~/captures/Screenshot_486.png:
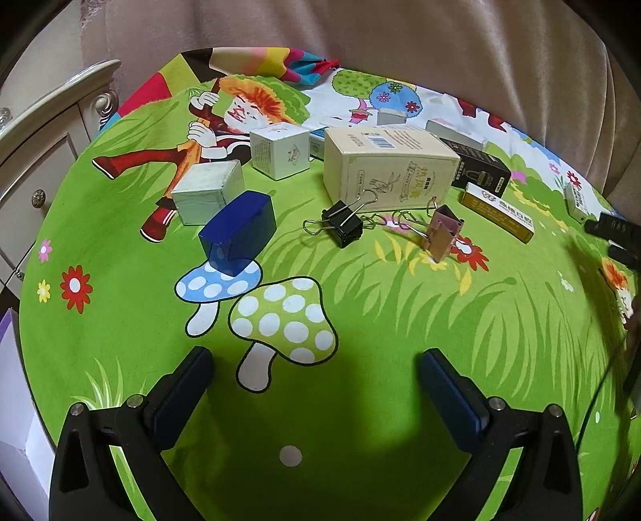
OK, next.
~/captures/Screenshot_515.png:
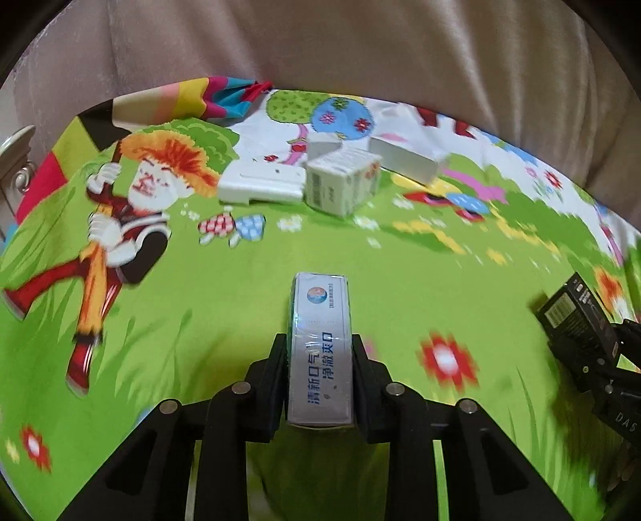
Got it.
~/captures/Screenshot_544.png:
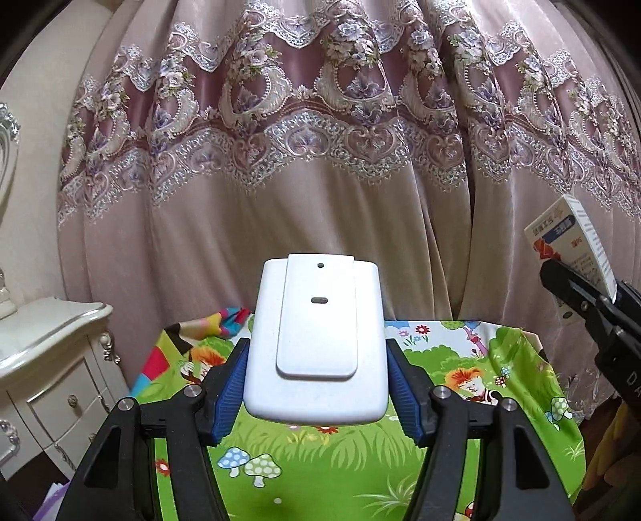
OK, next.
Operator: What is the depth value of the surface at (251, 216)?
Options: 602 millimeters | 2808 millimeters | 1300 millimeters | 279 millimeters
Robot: 602 millimeters
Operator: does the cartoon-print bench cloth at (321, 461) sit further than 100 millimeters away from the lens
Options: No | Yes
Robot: Yes
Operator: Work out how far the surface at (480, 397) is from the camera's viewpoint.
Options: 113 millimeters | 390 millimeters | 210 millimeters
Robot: 390 millimeters
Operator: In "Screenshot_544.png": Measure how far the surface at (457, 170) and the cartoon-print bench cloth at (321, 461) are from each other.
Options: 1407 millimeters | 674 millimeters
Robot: 674 millimeters
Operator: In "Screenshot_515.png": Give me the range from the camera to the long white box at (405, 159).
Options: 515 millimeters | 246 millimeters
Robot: 246 millimeters
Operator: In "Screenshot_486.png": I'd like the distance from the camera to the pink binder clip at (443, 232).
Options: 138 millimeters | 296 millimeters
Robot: 138 millimeters
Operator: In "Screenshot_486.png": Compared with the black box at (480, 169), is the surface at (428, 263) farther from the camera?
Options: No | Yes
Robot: No
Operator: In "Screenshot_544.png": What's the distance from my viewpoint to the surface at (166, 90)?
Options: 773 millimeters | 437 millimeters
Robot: 437 millimeters
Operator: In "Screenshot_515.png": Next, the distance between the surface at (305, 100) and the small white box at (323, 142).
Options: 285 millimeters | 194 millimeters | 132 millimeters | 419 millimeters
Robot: 194 millimeters
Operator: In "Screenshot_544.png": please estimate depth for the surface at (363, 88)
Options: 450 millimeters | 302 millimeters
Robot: 450 millimeters
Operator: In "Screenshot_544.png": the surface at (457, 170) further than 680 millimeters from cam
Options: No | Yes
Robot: No
